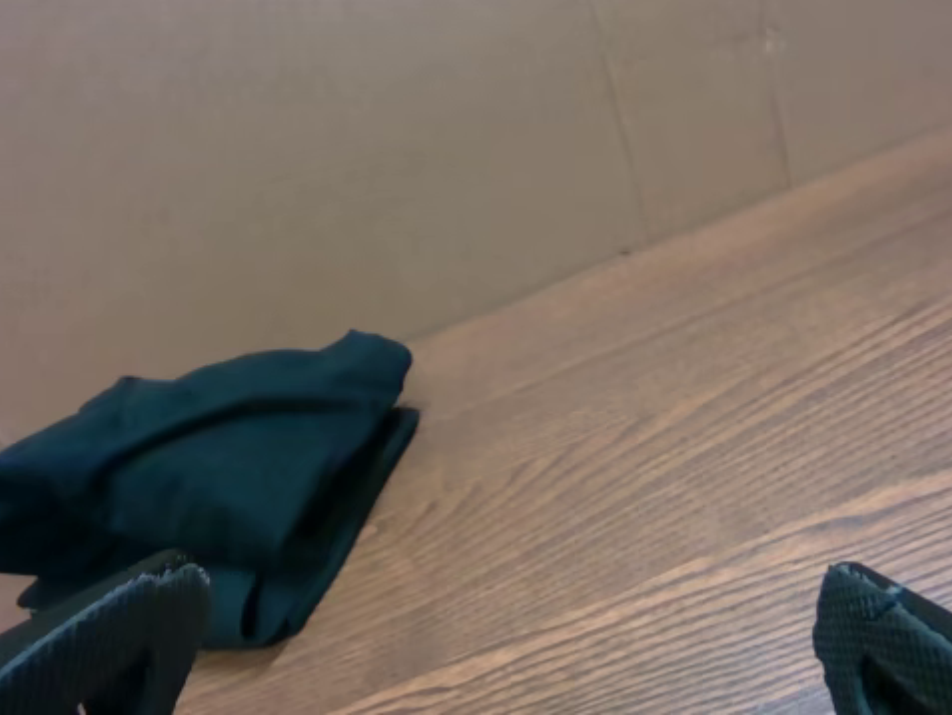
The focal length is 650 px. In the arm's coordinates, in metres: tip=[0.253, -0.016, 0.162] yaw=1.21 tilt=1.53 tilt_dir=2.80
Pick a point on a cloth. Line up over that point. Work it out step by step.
Cloth: at (224, 464)
Where the gripper would land: below the image
Error right in the image ≈ -0.200 m
Error up in the image ≈ 0.216 m
Image right, in the arm's axes = (cos(yaw), sin(yaw)) = (cos(1.21), sin(1.21)) = (0.353, 0.936)
Image up, in the arm's axes = (-sin(yaw), cos(yaw)) = (-0.936, 0.353)
Move = error right * image right + error up * image up = -0.200 * (0.353, 0.936) + 0.216 * (-0.936, 0.353) = (-0.273, -0.111) m
Goal = tip + move = (0.253, -0.016) + (-0.273, -0.111) = (-0.020, -0.127) m
Length of the move = sqrt((-0.273)^2 + (-0.111)^2) = 0.295 m
Lined up to begin with (within 0.02 m)? 0.295 >= 0.02, so no
